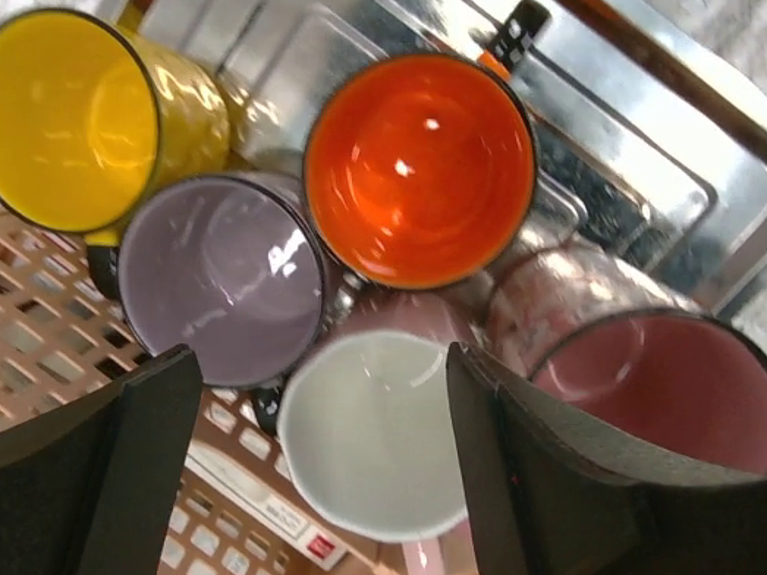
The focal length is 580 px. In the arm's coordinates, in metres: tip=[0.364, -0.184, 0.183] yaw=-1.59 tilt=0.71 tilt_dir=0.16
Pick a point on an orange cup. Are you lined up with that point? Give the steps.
Orange cup: at (421, 170)
Going straight down, the gripper lands at: (369, 279)
Gap right in the image ≈ 0.022 m
Gap up in the image ≈ 0.049 m
Image right, in the arm's axes = (cos(yaw), sin(yaw)) = (cos(-1.59), sin(-1.59)) = (-0.019, -1.000)
Image up, in the arm's axes = (-sin(yaw), cos(yaw)) = (1.000, -0.019)
Move = gap right × image right + gap up × image up = 0.022 × (-0.019, -1.000) + 0.049 × (1.000, -0.019) = (0.049, -0.023) m
Goal = tip + move = (0.364, -0.184) + (0.049, -0.023) = (0.413, -0.207) m
Distance to move = √(0.049² + (-0.023)²) = 0.054 m
Lined up (within 0.02 m)? 0.054 ≥ 0.02, so no
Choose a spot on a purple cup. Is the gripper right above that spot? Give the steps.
Purple cup: at (229, 276)
Going straight down, the gripper lands at: (369, 279)
Gap right in the image ≈ -0.080 m
Gap up in the image ≈ -0.007 m
Image right, in the arm's axes = (cos(yaw), sin(yaw)) = (cos(-1.59), sin(-1.59)) = (-0.019, -1.000)
Image up, in the arm's axes = (-sin(yaw), cos(yaw)) = (1.000, -0.019)
Move = gap right × image right + gap up × image up = -0.080 × (-0.019, -1.000) + (-0.007) × (1.000, -0.019) = (-0.005, 0.080) m
Goal = tip + move = (0.364, -0.184) + (-0.005, 0.080) = (0.359, -0.104) m
Distance to move = √((-0.005)² + 0.080²) = 0.080 m
Lined up (within 0.02 m)? 0.080 ≥ 0.02, so no
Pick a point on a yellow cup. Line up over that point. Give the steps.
Yellow cup: at (85, 116)
Going straight down, the gripper lands at: (369, 279)
Gap right in the image ≈ -0.151 m
Gap up in the image ≈ 0.077 m
Image right, in the arm's axes = (cos(yaw), sin(yaw)) = (cos(-1.59), sin(-1.59)) = (-0.019, -1.000)
Image up, in the arm's axes = (-sin(yaw), cos(yaw)) = (1.000, -0.019)
Move = gap right × image right + gap up × image up = -0.151 × (-0.019, -1.000) + 0.077 × (1.000, -0.019) = (0.080, 0.150) m
Goal = tip + move = (0.364, -0.184) + (0.080, 0.150) = (0.444, -0.034) m
Distance to move = √(0.080² + 0.150²) = 0.170 m
Already lined up (within 0.02 m)? 0.170 ≥ 0.02, so no
